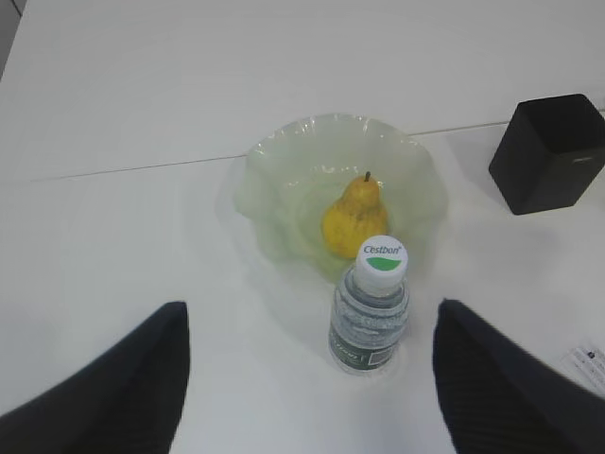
Quick one: depth of the spot at (385, 414)?
about 40.5 cm

Say whether the spot at (253, 62) sits closer to the lens than the spot at (340, 404) does.
no

Find the depth of the spot at (222, 198).
about 54.5 cm

Is the spot at (356, 39) farther from the camera than the spot at (133, 425)?
yes

The spot at (222, 198) to the spot at (356, 39), how far?
about 35.0 cm

